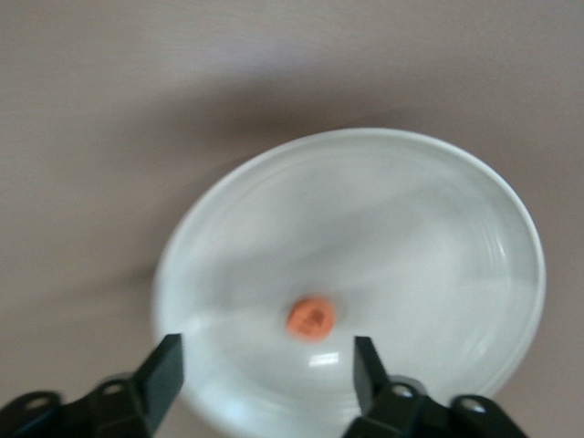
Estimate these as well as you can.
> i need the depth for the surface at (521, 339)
about 195 mm
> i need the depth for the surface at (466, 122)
about 174 mm
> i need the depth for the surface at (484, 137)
about 176 mm
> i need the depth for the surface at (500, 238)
about 182 mm
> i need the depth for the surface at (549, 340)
about 227 mm
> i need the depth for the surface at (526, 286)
about 185 mm
